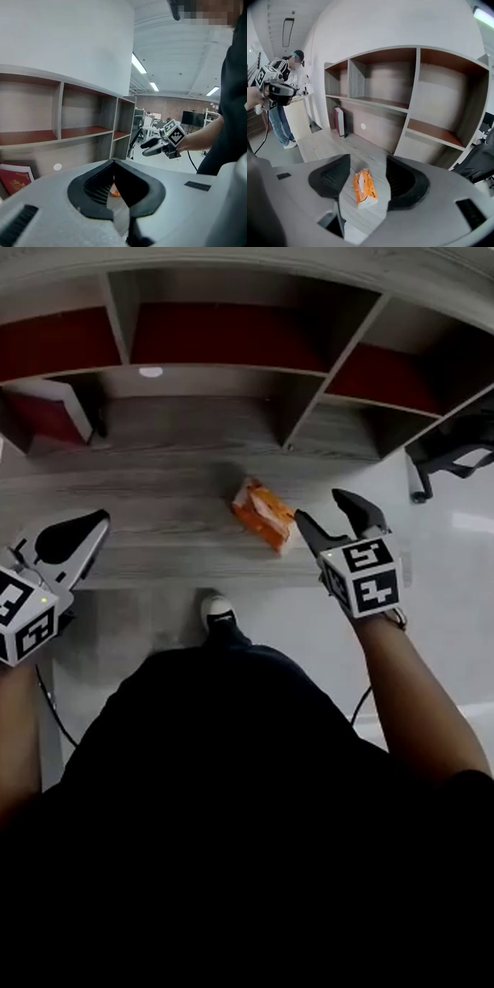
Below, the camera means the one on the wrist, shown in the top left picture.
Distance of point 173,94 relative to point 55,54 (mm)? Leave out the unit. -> 5597
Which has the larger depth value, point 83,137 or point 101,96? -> point 101,96
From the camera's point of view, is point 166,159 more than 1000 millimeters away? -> yes
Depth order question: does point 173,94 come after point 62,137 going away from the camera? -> yes
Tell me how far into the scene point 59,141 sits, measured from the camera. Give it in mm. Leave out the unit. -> 237
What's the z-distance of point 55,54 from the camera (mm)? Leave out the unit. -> 218
